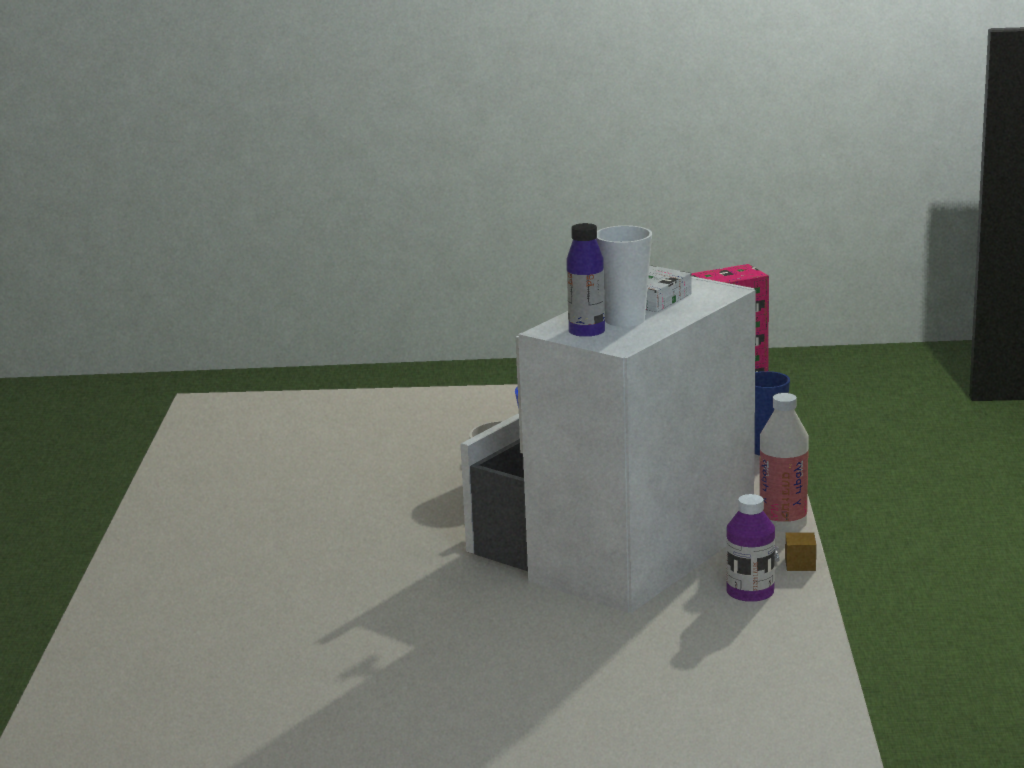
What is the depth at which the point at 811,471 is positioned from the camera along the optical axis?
464.0cm

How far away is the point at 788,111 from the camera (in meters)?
5.190

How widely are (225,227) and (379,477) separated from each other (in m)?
2.705

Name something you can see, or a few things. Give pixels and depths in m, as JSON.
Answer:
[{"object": "cube", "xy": [800, 551], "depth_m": 2.398}, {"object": "cup", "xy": [625, 273], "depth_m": 2.270}]

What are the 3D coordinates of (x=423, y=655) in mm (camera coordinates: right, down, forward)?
(-104, 320, 2247)

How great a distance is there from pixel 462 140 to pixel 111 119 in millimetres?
957

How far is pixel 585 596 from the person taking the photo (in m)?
2.360

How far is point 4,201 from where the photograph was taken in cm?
527.2

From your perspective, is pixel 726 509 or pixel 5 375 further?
pixel 5 375

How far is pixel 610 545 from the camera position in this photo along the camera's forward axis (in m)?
2.307

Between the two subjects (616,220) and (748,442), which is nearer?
(748,442)

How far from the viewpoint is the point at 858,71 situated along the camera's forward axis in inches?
202.78

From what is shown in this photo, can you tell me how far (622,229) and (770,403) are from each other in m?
0.503

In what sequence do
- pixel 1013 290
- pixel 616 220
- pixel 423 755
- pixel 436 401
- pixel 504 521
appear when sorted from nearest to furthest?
pixel 423 755 → pixel 504 521 → pixel 436 401 → pixel 1013 290 → pixel 616 220

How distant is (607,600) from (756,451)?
501 mm

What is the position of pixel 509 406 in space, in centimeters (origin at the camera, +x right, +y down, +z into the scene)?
(-0.4, 3.5, 295.9)

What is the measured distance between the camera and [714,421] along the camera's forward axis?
7.849 ft

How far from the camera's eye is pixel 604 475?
7.470 ft
